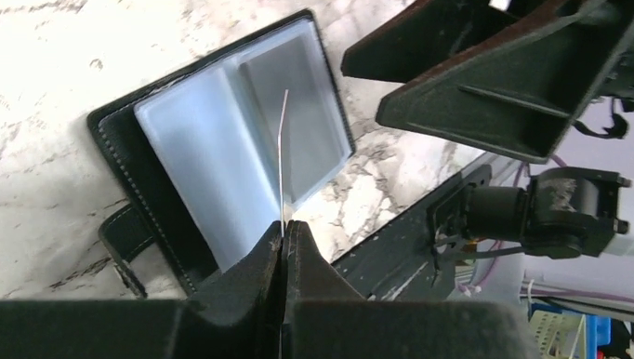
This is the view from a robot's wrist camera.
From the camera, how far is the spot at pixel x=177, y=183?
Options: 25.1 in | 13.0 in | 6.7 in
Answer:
6.7 in
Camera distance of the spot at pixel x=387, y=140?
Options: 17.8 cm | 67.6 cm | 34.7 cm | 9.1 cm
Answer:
34.7 cm
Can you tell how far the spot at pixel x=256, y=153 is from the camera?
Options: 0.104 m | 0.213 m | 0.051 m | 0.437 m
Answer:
0.213 m
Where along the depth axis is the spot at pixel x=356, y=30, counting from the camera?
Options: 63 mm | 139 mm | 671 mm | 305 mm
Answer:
305 mm
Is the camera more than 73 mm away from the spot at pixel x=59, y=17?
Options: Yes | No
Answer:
Yes
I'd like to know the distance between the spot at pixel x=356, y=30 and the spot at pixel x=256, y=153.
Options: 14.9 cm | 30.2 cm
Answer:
14.9 cm
